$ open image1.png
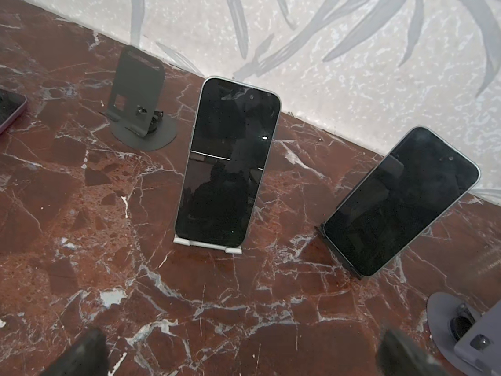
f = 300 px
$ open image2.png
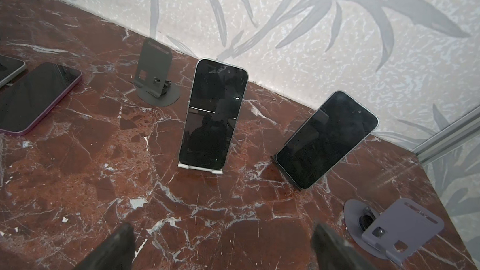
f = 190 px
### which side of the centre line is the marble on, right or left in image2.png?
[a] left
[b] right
a

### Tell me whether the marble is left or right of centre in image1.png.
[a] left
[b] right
a

